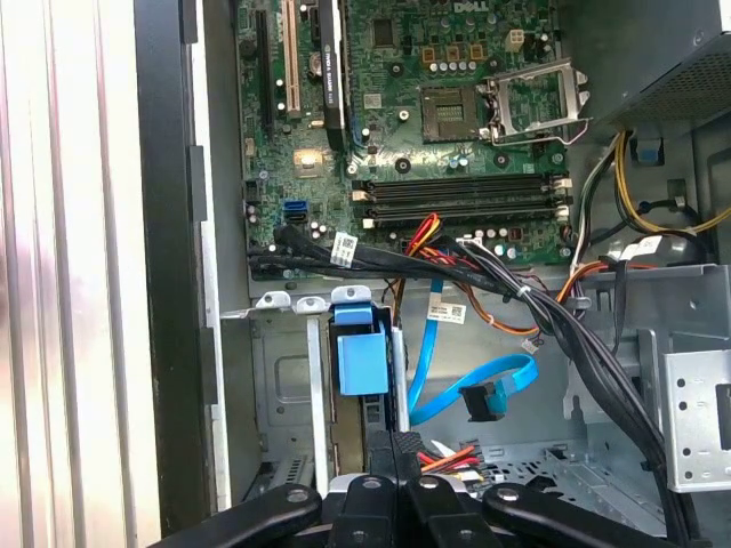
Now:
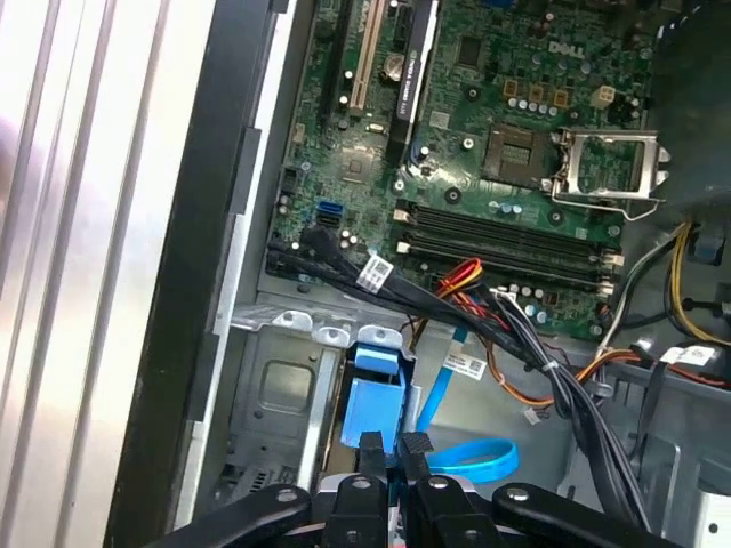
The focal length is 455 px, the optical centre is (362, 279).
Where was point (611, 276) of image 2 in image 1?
[564, 199]
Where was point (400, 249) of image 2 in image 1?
[366, 225]
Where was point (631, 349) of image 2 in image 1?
[599, 260]
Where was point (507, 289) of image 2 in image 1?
[473, 235]
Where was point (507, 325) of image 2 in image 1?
[477, 266]
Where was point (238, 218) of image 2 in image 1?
[202, 224]
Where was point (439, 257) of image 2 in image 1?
[403, 223]
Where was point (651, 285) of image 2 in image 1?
[606, 199]
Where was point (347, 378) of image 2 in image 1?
[333, 338]
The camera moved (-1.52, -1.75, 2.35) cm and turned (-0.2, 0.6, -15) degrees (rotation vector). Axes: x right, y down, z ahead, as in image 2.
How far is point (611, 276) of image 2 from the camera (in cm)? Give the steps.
Match in image 1: (564, 199)
Lens distortion: small
Corrected for the turn = (564, 199) rotated by (0.2, -0.6, 15) degrees = (572, 252)
Parallax in x = 572 - 611 = -39 px
Pixels from centre = 572 - 362 = 210 px
Depth = (focal length * move right - pixels from centre * move ahead) / parallax = (455 * (-1.52) - 210 * 2.35) / (-39) = (-691.6 - 493.5) / (-39) = -1185.1 / (-39) = 30.4 cm
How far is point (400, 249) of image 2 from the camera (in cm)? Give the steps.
Match in image 1: (366, 225)
Lens distortion: small
Corrected for the turn = (366, 225) rotated by (0.2, -0.6, 15) degrees = (375, 226)
Parallax in x = 375 - 400 = -25 px
Pixels from centre = 375 - 362 = 13 px
Depth = (focal length * move right - pixels from centre * move ahead) / parallax = (455 * (-1.52) - 13 * 2.35) / (-25) = (-691.6 - 30.55) / (-25) = -722.15 / (-25) = 28.9 cm
